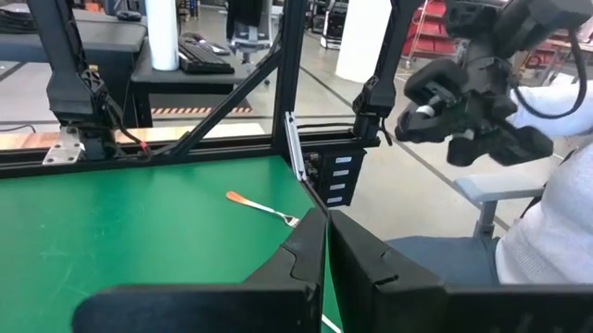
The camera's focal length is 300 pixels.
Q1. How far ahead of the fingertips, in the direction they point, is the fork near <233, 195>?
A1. 15.5 in

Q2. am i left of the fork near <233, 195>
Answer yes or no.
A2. No

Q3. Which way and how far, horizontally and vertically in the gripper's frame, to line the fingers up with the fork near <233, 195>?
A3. Left by 5.0 in, down by 6.8 in

